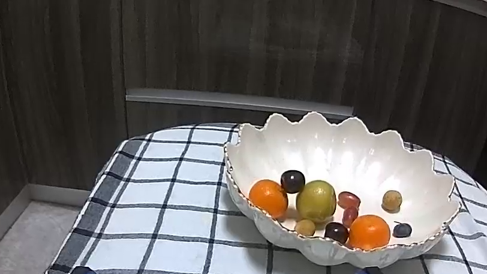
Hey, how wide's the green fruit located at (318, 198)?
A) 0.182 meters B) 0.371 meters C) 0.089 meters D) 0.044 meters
D
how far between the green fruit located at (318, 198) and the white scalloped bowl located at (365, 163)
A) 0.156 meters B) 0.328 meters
A
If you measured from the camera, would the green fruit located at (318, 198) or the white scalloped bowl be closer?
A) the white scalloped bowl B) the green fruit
B
